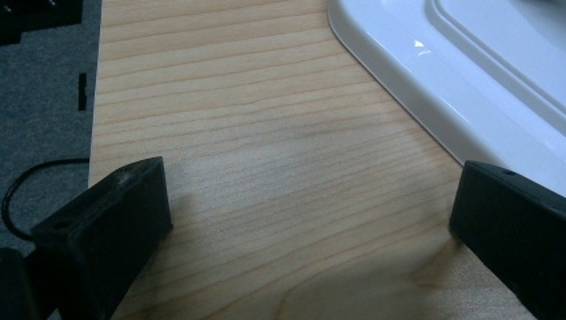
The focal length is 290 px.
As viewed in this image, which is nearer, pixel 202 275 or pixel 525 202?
pixel 525 202

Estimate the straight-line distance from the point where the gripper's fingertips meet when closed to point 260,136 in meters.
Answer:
0.025

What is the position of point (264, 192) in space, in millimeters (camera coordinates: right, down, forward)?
(-7, 12, 106)

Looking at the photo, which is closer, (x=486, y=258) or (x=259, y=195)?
(x=486, y=258)

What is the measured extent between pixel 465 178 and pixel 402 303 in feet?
0.143

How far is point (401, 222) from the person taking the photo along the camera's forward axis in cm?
10.1

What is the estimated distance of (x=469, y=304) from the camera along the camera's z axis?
0.091 m

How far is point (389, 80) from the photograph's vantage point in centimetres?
12.0

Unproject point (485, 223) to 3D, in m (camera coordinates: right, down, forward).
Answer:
(0.053, 0.017, 0.076)

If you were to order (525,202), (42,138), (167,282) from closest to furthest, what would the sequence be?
1. (525,202)
2. (167,282)
3. (42,138)

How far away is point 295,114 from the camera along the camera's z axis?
0.391 feet

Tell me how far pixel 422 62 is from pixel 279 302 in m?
0.105

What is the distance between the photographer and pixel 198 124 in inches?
4.61

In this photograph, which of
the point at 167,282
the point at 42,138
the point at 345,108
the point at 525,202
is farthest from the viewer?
the point at 42,138

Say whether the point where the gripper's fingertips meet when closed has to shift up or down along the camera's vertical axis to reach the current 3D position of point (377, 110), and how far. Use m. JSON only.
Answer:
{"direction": "up", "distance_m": 0.028}

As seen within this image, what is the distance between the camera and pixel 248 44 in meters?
0.134

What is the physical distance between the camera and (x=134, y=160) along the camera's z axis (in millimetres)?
110

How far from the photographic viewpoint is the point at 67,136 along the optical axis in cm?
97.6

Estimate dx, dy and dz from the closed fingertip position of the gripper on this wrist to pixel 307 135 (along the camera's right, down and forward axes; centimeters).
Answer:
(0.0, -1.7, 0.2)

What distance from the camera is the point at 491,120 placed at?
4.19 inches

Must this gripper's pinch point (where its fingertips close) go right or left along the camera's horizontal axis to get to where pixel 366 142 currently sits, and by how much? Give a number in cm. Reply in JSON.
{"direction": "right", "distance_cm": 2.3}

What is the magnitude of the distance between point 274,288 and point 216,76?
0.292ft

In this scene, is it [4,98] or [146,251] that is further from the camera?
[4,98]

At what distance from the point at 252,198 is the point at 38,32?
1549mm

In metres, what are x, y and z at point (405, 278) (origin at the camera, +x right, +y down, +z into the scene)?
(0.040, 0.038, 0.094)

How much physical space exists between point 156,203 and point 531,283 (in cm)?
9.2
